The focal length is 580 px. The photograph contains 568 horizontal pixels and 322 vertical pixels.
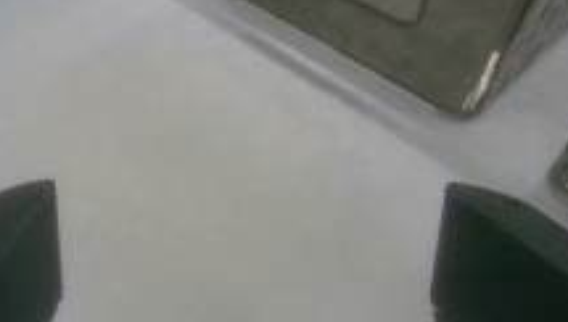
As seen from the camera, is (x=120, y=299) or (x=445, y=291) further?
(x=120, y=299)

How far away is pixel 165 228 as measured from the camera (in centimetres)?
20.9

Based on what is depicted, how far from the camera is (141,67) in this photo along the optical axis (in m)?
0.268

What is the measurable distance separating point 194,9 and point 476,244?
0.242 meters

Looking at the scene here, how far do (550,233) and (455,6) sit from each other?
160mm

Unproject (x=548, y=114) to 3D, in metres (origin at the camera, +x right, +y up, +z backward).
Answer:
(0.112, 0.020, -0.268)

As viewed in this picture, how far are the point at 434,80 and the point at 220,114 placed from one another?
9.1 cm

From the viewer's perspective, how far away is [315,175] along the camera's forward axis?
0.233 meters

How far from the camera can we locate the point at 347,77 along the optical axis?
275 millimetres

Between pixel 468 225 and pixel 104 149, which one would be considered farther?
pixel 104 149

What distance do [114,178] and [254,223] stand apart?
2.32 inches

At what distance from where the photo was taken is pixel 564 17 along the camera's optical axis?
27.9 centimetres

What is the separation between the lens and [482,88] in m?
0.247

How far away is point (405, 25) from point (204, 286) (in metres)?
0.137

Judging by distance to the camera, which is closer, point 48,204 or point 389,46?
point 48,204

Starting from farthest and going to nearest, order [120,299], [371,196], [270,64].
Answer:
[270,64] → [371,196] → [120,299]

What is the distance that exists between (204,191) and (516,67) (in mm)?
145

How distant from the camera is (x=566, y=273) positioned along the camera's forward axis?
77mm

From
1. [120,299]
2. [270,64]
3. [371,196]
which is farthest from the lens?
[270,64]

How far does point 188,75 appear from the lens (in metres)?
0.267

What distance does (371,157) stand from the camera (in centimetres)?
24.2

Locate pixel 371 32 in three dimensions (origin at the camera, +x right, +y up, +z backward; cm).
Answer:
(3.7, 5.6, -26.3)

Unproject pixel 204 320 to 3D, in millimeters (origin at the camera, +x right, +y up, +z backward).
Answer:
(-26, -53, -186)
